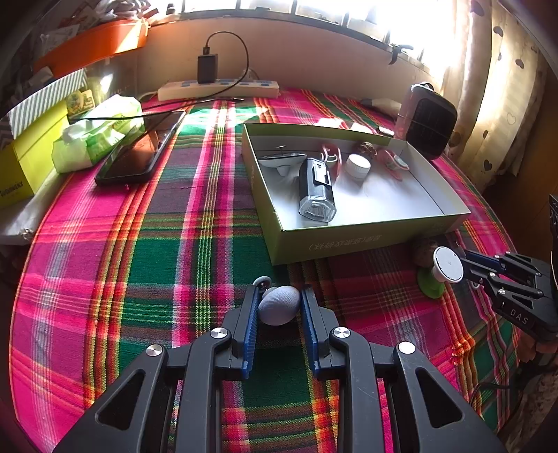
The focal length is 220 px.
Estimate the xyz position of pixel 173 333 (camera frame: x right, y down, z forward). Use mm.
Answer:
(-62, 57, 106)

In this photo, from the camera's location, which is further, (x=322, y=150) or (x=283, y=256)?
(x=322, y=150)

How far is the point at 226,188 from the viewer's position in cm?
18.3

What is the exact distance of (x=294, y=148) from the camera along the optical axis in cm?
23.4

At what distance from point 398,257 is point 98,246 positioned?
0.252m

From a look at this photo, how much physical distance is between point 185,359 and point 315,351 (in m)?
0.048

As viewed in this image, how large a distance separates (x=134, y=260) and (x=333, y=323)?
0.136m

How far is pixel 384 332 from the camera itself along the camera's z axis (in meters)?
0.124

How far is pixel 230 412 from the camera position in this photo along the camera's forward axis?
0.084 m

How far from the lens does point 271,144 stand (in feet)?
0.731

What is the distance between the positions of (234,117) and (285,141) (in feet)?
0.400

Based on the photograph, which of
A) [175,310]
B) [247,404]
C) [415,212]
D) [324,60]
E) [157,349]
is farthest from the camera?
[324,60]

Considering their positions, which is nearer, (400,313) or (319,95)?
(400,313)

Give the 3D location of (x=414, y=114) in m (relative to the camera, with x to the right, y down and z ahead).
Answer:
(0.230, -0.207, 0.267)

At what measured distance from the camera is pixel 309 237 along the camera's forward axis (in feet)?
0.406

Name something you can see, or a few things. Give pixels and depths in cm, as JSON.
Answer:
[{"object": "plaid tablecloth", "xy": [157, 265], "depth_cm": 13.0}]

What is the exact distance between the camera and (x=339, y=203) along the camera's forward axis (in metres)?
0.192

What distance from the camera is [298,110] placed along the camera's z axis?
333 mm
